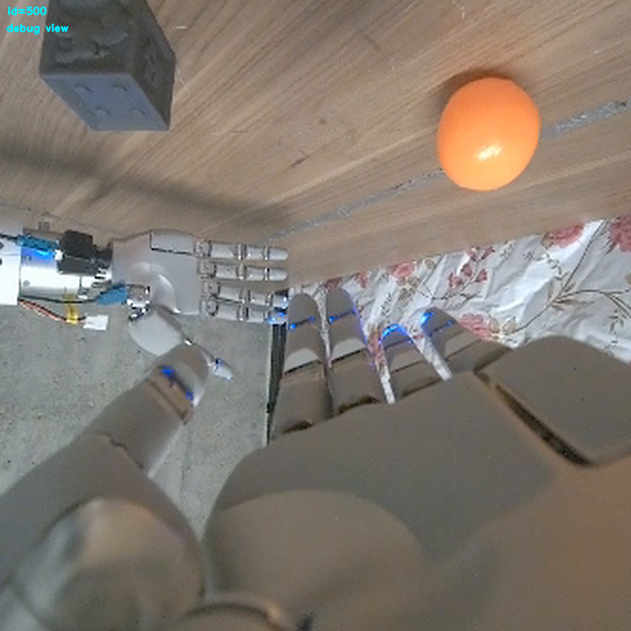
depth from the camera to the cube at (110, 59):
0.247 meters.
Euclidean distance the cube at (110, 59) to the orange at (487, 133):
0.243 meters.
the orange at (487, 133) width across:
0.072 meters.
